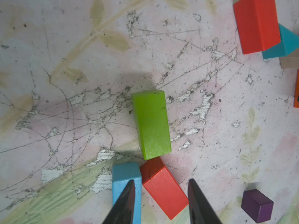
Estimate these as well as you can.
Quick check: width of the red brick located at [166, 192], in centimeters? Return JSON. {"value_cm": 2.9}
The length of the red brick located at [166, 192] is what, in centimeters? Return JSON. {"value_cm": 6.6}
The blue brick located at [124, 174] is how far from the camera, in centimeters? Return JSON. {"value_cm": 14.6}
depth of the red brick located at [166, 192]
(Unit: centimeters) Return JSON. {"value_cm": 15.5}
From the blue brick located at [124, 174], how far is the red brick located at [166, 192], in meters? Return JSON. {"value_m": 0.049}
